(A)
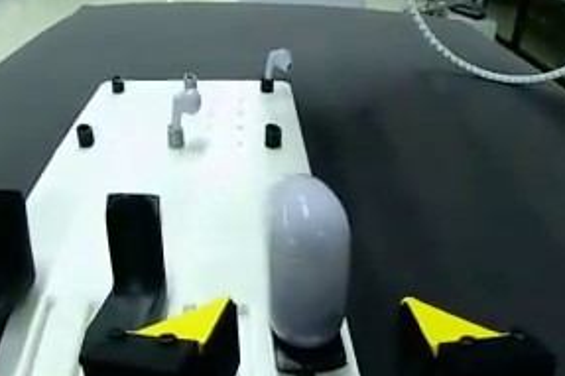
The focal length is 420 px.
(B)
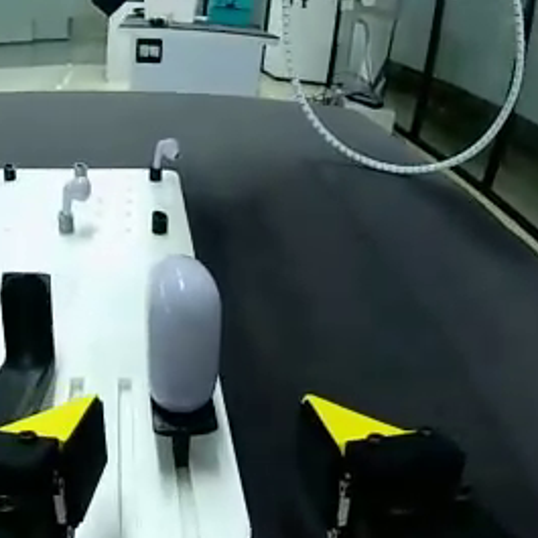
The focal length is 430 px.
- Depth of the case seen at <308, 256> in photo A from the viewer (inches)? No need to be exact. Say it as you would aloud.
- four inches
